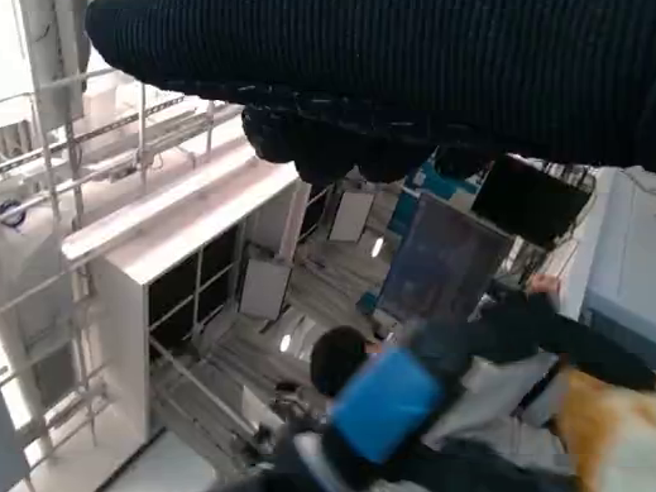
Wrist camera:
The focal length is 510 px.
The image puts the glove @ x=453, y=42 at a depth of 7 cm.
The scene depth at pixel x=315, y=55 is 7 cm.
Measured from the camera, pixel x=419, y=60 is 7 cm away.
Measured from the camera, pixel x=525, y=324 is 20 cm away.
distance from pixel x=291, y=481 to the glove @ x=453, y=42 is roughly 21 cm
Pixel x=468, y=466 has a depth from the camera of 21 cm.
